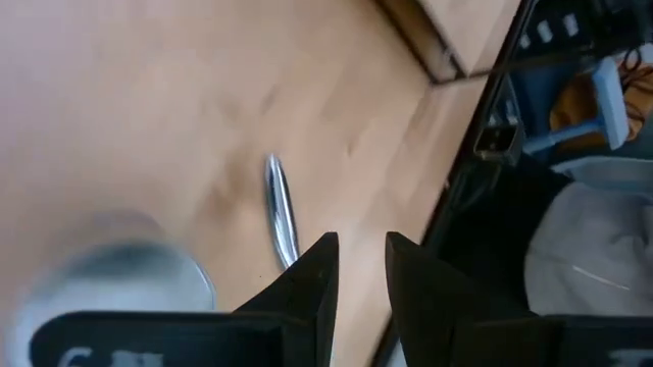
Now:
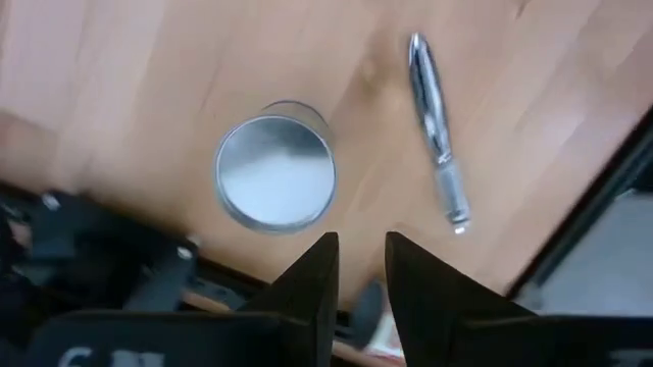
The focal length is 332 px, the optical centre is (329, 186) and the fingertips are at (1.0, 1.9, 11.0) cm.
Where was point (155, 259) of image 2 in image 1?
out of view
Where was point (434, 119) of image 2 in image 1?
[286, 236]
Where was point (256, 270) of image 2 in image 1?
out of view
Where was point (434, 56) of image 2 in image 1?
[285, 179]
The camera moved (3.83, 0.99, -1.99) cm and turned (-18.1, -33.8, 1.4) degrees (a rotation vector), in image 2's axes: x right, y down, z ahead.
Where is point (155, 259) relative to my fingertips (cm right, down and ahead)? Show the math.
In image 1: out of view, so can't triangulate
Depth by eye: about 27.3 cm
Right of the camera: about -14.5 cm
Down from the camera: about 6.1 cm
From the fingertips = (right, down, depth) - fingertips = (-14.5, 6.1, 27.3) - (1.0, 1.9, 11.0) = (-15.5, 4.2, 16.3) cm
Between the fingers? no
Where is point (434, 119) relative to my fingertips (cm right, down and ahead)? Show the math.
In image 1: (286, 236)
Lens distortion: small
Without the rotation = (286, 236) rotated by (18.1, 33.8, -1.4) degrees = (496, 125)
Shift in x = 496 - 434 = 62 px
Pixels from centre = 496 - 329 = 167 px
Depth = (focal length * move right - pixels from centre * move ahead) / shift = (332 * 3.83 - 167 * (-1.99)) / 62 = (1271.56 - (-332.33)) / 62 = 1603.89 / 62 = 25.9 cm
Right of the camera = (x - centre x) * depth / focal length = (434 - 329) * 25.9 / 332 = 8.2 cm
Down from the camera = (y - centre y) * depth / focal length = (119 - 186) * 25.9 / 332 = -5.2 cm
From the fingertips = (right, down, depth) - fingertips = (8.2, -5.2, 25.9) - (1.0, 1.9, 11.0) = (7.2, -7.1, 14.9) cm
Between the fingers? no
